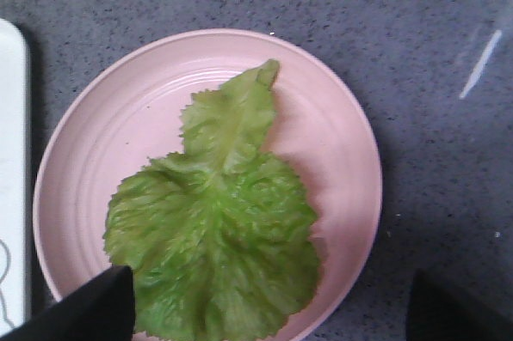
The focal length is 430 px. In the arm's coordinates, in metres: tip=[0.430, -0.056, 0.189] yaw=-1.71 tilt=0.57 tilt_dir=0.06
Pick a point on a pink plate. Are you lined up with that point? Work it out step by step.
Pink plate: at (121, 122)
Going straight down, the gripper lands at: (298, 287)
Offset right in the picture: about -0.115 m
Offset up in the picture: about 0.102 m
Picture right, in the arm's axes = (cos(yaw), sin(yaw)) = (cos(-1.71), sin(-1.71)) = (-0.139, -0.990)
Picture up, in the arm's axes = (-sin(yaw), cos(yaw)) = (0.990, -0.139)
Move = offset right * picture right + offset up * picture up = -0.115 * (-0.139, -0.990) + 0.102 * (0.990, -0.139) = (0.117, 0.100) m
Goal = tip + move = (0.430, -0.056) + (0.117, 0.100) = (0.547, 0.044) m
Distance to move = sqrt(0.117^2 + 0.100^2) = 0.154 m
Lined up (within 0.02 m)? 0.154 >= 0.02, so no
